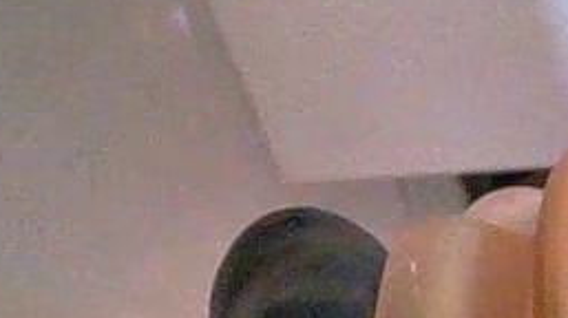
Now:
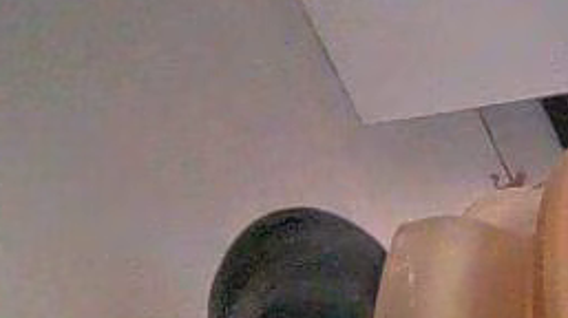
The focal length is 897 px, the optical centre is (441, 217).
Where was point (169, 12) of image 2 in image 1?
[97, 54]
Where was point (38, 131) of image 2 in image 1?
out of view
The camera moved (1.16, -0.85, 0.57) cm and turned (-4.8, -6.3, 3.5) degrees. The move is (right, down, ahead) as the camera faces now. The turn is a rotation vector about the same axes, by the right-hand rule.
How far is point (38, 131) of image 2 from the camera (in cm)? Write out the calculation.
In image 1: out of view, so can't triangulate
Depth ≈ 57.6 cm
